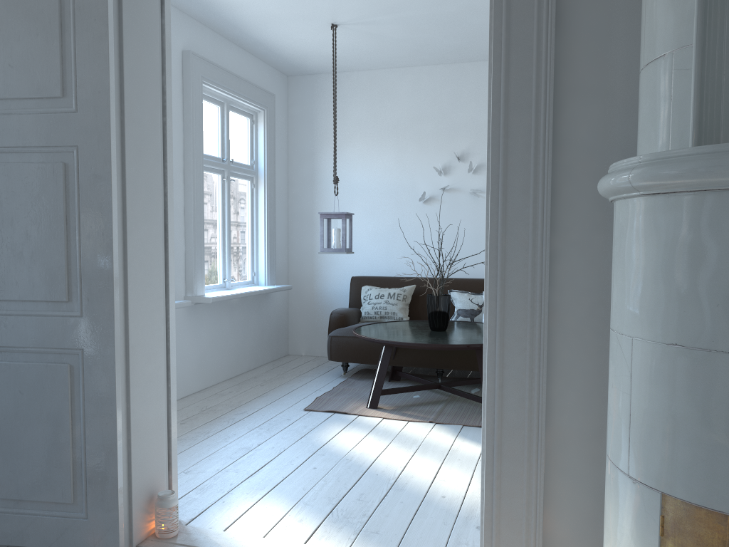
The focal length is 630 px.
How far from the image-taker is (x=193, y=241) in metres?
4.65

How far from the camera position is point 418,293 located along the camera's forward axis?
5791 millimetres

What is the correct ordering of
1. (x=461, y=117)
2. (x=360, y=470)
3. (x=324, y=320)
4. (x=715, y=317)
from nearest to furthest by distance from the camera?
(x=715, y=317), (x=360, y=470), (x=461, y=117), (x=324, y=320)

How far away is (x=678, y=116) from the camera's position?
52.9 inches

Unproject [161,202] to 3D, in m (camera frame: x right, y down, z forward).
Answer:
(-0.80, -0.32, 2.48)

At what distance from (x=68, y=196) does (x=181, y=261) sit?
2419 millimetres

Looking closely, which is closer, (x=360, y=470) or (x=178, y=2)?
(x=360, y=470)

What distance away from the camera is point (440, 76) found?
5.87 metres

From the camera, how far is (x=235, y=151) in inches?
217

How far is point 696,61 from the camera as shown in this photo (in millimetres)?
1292

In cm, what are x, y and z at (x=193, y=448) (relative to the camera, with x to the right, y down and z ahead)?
(-95, 91, 353)

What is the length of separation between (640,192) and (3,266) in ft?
6.94

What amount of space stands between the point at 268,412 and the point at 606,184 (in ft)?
10.8

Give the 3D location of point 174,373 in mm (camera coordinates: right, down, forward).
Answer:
(-779, 363, 2593)

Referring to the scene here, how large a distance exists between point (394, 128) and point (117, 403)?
4.39 meters

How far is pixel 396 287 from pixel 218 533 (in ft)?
11.9

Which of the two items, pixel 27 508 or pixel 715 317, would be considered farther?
pixel 27 508

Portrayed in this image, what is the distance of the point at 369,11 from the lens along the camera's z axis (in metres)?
4.53

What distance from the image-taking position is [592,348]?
1.85 m

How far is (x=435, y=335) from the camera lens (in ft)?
14.8

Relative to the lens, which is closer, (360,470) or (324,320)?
(360,470)

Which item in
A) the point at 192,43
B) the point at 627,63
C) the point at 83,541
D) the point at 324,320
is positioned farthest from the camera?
the point at 324,320
